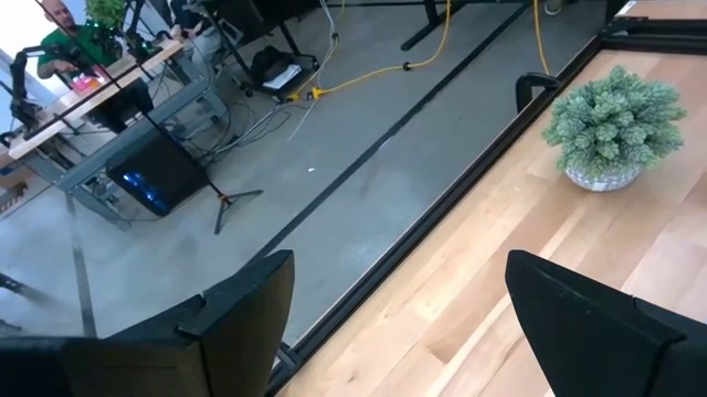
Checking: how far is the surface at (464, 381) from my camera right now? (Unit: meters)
0.40 m

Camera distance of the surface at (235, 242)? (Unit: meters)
2.08 m

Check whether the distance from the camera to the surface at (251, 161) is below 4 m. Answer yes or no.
yes

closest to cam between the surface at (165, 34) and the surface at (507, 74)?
the surface at (507, 74)

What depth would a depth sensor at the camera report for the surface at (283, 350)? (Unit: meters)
0.48 m

